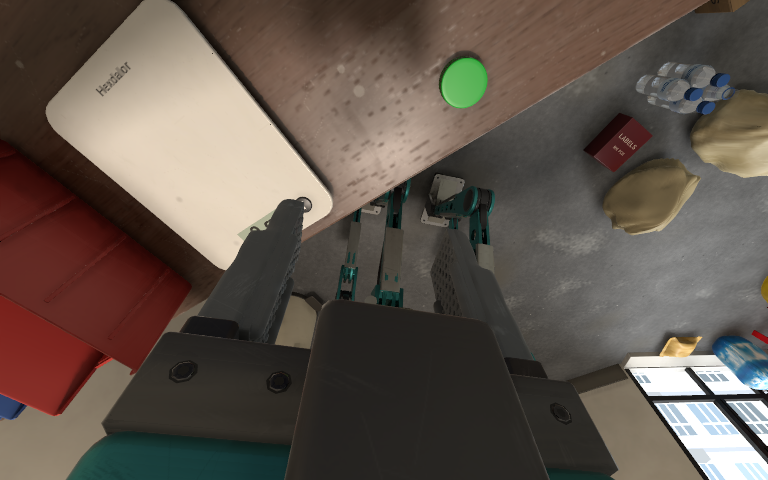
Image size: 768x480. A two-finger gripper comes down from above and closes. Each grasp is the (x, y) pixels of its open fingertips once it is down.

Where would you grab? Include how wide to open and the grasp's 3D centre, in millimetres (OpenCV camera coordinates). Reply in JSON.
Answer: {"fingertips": [[440, 113], [483, 46]], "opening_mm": 62, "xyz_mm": [68, -141, 287]}

